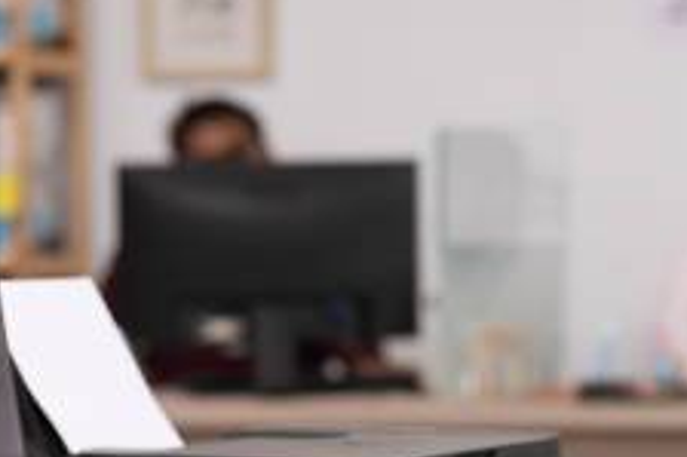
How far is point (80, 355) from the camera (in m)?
2.46
